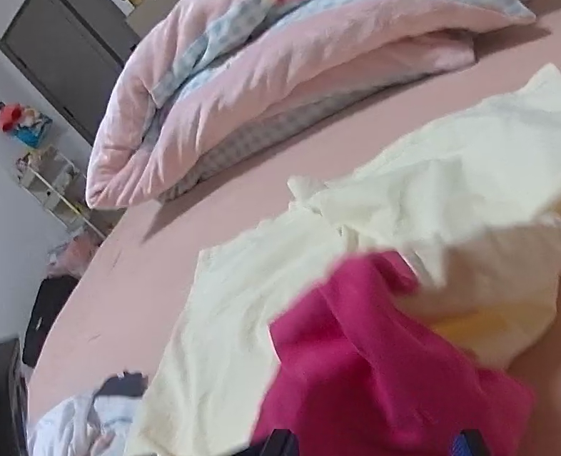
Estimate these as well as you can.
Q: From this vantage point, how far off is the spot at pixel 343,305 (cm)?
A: 15 centimetres.
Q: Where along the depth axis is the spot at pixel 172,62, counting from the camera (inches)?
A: 32 inches.
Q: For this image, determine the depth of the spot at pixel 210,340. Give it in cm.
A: 47 centimetres.
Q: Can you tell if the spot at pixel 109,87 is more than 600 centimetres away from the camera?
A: No.
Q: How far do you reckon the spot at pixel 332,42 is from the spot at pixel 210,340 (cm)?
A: 44 centimetres.
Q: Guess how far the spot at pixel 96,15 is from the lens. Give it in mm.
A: 2471 millimetres.
